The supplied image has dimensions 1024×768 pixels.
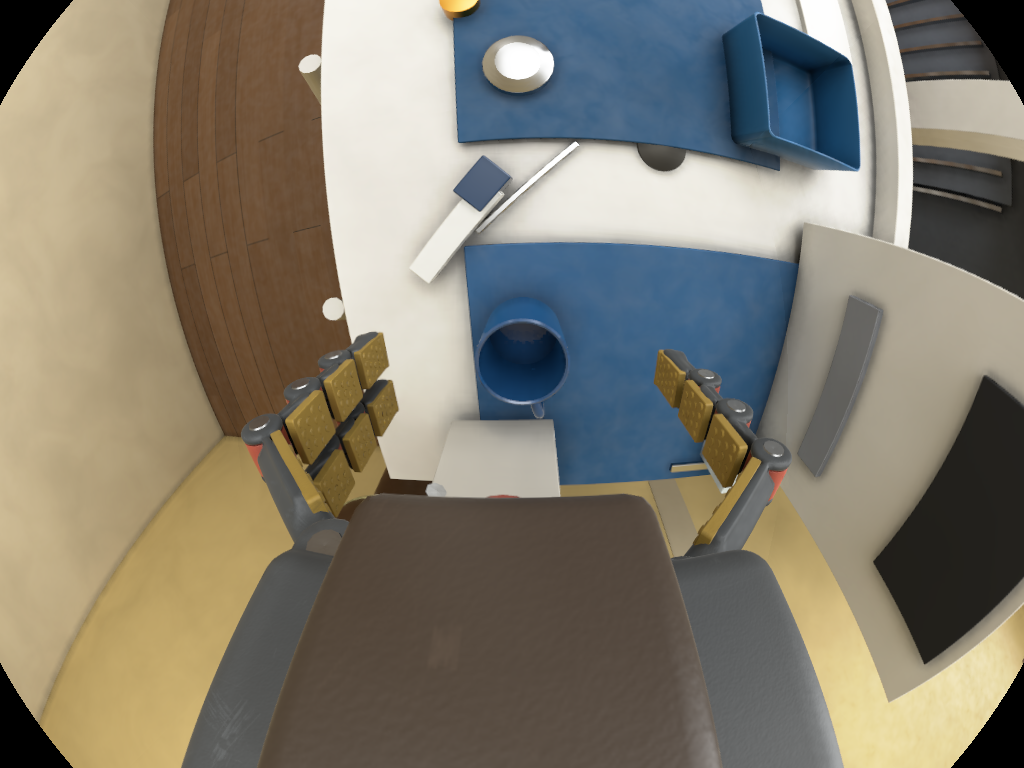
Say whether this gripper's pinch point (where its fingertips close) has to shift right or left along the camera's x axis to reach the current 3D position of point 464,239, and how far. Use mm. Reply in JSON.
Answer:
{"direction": "left", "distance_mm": 56}

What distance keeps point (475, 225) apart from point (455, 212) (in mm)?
26

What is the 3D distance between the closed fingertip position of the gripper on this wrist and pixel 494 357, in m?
0.241

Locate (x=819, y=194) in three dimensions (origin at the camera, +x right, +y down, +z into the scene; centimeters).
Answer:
(43.1, -26.6, 30.6)

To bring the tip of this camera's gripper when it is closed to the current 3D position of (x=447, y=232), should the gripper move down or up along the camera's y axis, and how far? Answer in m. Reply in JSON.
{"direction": "up", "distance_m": 0.154}

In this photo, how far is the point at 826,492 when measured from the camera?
0.971 ft

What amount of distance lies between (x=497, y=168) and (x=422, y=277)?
0.477 feet

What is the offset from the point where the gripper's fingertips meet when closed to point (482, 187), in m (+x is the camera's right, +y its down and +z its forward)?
(-0.035, -0.191, 0.148)

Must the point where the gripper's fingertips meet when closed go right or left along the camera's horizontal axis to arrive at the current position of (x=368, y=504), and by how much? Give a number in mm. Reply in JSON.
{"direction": "left", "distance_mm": 20}

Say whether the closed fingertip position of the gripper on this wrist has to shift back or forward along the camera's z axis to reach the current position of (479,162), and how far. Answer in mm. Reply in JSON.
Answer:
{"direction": "forward", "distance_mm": 135}

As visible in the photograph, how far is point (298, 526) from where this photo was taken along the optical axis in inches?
2.45

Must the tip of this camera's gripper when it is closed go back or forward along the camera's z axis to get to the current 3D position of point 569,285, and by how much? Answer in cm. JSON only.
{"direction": "forward", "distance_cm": 21.7}

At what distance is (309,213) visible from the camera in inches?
43.36

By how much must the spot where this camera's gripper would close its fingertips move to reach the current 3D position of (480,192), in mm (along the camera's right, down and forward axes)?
(-37, -187, 151)

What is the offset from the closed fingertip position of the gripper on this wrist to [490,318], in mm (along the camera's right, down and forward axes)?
(-28, -63, 204)

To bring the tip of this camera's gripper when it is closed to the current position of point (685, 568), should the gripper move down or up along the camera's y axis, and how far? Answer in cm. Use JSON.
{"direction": "down", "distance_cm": 3.6}

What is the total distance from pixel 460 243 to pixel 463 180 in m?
0.069

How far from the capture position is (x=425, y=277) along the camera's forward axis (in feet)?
1.225

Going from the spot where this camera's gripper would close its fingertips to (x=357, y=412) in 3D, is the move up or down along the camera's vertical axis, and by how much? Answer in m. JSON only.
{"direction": "down", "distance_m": 0.020}

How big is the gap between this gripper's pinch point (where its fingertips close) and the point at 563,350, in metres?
0.185
